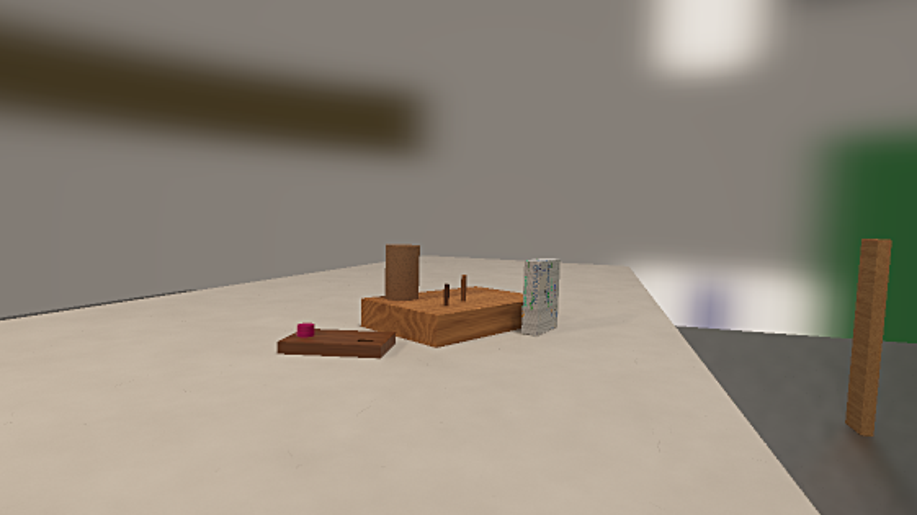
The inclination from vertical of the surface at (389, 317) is 0 degrees.
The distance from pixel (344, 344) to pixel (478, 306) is 0.13 m.
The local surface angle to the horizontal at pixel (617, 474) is 0 degrees.
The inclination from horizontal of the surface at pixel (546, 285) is 90 degrees.
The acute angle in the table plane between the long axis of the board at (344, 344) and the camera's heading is 83 degrees.
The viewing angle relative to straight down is 86 degrees.
